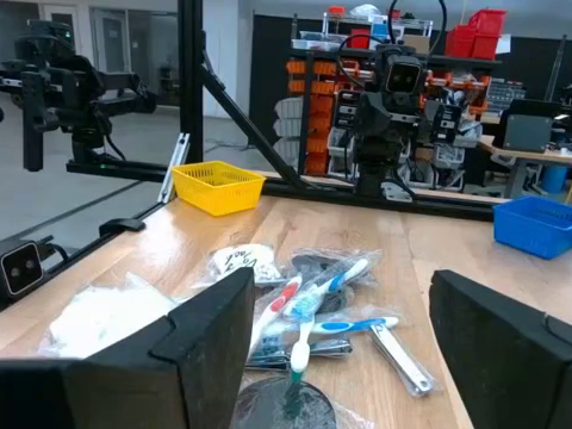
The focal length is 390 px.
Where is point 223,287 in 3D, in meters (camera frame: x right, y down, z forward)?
(-0.015, 0.017, 0.091)

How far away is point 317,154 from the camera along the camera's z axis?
275.9cm

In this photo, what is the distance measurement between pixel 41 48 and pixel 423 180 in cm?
207.1

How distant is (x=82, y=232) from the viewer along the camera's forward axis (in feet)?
7.956

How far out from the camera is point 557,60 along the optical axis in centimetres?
403.9

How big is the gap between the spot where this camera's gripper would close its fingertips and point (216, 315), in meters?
0.044

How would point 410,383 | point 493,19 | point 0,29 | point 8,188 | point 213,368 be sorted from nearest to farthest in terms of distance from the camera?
point 213,368 < point 410,383 < point 493,19 < point 8,188 < point 0,29

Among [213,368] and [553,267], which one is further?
[553,267]

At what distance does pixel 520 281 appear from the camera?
492 mm

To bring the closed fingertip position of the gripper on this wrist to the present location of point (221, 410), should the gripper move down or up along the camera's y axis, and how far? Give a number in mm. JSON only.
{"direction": "down", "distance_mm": 21}

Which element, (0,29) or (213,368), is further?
(0,29)

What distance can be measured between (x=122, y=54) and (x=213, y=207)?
5.261 meters

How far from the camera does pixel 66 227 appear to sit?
2.498m

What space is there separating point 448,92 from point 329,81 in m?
0.794

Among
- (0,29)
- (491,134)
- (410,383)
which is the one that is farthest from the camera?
(0,29)

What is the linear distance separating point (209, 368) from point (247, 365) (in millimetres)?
270

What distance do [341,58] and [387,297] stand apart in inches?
89.05

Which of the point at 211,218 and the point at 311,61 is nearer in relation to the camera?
the point at 211,218

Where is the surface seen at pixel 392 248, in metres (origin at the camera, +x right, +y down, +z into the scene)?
(0.159, 0.051, 0.568)

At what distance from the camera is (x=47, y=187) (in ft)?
10.347

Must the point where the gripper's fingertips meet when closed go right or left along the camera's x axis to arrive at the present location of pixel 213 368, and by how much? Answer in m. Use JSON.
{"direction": "left", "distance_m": 0.029}

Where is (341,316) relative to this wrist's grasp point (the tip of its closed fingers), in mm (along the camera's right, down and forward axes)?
(42, 85, 283)

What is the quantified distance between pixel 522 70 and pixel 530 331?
5.104 meters

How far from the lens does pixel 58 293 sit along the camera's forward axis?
1.330 feet

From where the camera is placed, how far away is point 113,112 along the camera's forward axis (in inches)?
31.96

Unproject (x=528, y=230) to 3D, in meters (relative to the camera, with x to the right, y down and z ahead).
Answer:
(0.371, 0.025, 0.570)

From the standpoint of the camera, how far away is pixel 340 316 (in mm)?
391
